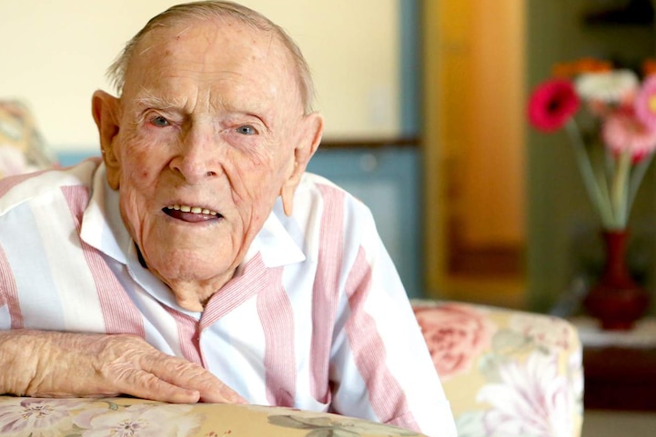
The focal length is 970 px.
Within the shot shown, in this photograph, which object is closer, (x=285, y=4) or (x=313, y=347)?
(x=313, y=347)

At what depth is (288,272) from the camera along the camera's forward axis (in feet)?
3.79

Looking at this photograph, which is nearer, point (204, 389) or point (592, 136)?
point (204, 389)

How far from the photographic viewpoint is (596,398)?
7.53 feet

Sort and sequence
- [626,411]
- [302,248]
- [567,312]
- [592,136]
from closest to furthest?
[302,248], [626,411], [567,312], [592,136]

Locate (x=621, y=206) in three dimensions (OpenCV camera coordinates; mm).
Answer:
(806, -32, 2660)

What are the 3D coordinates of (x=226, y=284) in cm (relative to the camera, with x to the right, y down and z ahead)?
(-12, 8, 111)

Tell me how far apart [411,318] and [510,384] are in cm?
27

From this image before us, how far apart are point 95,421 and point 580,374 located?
2.75 feet

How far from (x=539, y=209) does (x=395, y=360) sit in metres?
4.16

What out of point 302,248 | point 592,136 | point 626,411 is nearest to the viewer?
point 302,248

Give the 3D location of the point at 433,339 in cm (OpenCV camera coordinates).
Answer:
(15, 18, 141)

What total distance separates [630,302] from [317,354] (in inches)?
65.9

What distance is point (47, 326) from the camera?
106 centimetres

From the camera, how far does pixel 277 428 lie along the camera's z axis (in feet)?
2.73

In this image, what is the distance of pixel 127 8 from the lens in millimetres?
3749

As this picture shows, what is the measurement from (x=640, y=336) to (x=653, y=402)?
0.34 metres

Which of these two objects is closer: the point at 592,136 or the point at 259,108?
the point at 259,108

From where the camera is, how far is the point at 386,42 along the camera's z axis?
3959mm

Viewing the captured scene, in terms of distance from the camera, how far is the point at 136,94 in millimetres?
1026

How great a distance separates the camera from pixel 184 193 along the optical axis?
1010 mm

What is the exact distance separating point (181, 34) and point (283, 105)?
13 centimetres

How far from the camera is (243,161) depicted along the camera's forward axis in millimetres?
1032
